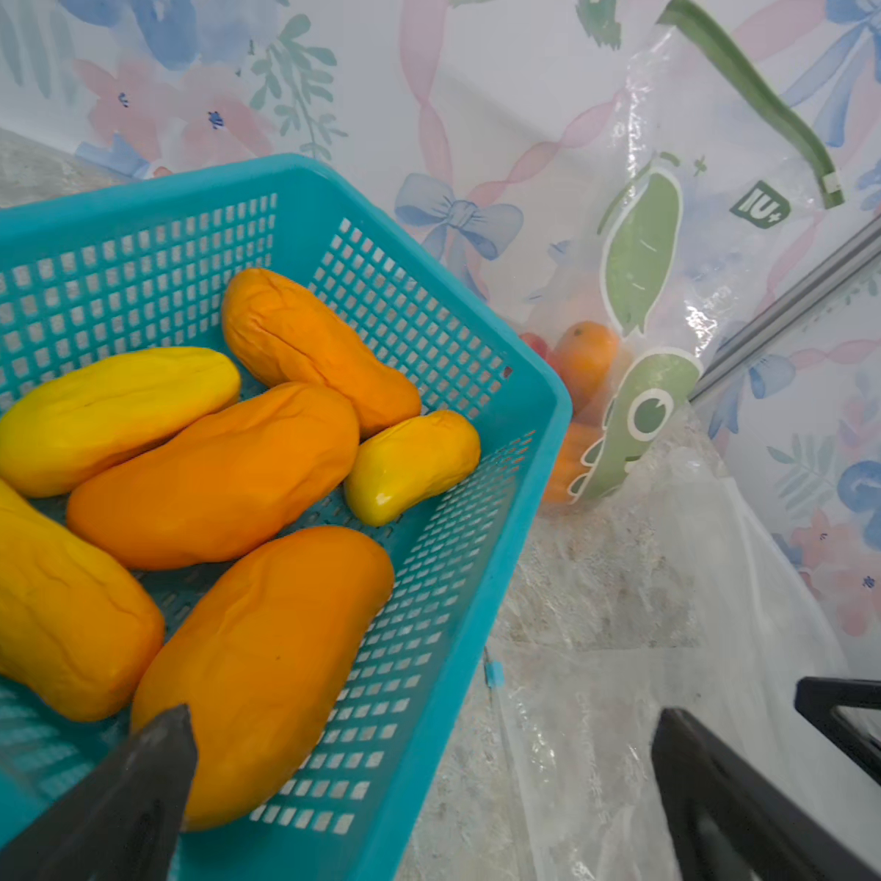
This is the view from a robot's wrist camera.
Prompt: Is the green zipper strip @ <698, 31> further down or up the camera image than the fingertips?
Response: up

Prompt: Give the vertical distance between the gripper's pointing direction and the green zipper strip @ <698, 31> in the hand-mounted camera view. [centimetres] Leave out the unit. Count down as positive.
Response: -15.8

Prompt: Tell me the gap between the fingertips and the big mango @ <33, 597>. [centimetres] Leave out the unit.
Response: 17.7

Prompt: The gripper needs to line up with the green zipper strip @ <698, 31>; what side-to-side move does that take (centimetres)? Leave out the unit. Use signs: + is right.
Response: +15.2

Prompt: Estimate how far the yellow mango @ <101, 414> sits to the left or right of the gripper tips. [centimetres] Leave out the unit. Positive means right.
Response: -15.6

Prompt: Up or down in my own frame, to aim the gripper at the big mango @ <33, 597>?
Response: down

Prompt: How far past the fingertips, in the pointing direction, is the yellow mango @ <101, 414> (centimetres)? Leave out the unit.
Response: 15.6

